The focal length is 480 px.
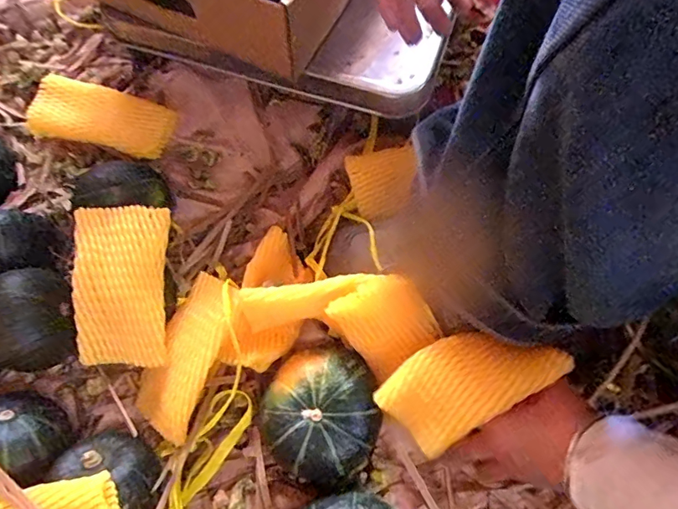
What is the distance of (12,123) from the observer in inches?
21.63

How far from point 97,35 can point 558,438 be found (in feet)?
2.146

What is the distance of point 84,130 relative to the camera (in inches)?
19.95

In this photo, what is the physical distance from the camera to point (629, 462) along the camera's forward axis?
0.296 metres

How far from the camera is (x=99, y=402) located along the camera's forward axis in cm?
43.6

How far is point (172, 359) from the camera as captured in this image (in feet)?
1.359

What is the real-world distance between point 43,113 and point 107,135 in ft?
0.227

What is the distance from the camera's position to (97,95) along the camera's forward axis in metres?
0.518

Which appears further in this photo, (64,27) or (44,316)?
(64,27)

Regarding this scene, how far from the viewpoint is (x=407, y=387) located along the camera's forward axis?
14.87 inches

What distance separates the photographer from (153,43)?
1.555 ft

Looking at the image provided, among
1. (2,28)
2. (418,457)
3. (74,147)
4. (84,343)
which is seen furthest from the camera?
(2,28)

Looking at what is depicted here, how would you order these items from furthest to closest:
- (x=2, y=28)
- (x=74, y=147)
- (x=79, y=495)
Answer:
(x=2, y=28) → (x=74, y=147) → (x=79, y=495)

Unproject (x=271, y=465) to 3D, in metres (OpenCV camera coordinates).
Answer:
(-0.060, 0.188, 0.431)

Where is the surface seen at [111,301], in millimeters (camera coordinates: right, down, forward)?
(-188, 39, 398)

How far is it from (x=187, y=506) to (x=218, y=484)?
0.030 meters

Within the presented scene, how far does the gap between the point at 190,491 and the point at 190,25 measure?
0.408m

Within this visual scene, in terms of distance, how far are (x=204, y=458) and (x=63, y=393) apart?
14.5 centimetres

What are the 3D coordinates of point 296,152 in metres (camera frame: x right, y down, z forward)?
(-0.045, -0.109, 0.517)

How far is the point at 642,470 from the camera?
289 mm

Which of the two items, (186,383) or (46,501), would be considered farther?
(186,383)

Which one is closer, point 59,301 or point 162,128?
point 59,301

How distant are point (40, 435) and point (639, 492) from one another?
432 mm
